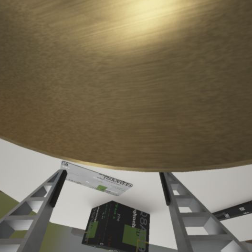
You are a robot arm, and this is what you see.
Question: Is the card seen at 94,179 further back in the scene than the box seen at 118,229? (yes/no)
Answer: No

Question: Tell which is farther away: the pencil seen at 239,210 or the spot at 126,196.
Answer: spot at 126,196

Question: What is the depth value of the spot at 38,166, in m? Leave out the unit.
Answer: 0.176

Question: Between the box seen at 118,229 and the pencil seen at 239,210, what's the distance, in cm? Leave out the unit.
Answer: 15.6

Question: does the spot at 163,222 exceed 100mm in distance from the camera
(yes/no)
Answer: Yes

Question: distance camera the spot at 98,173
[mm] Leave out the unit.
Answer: 160

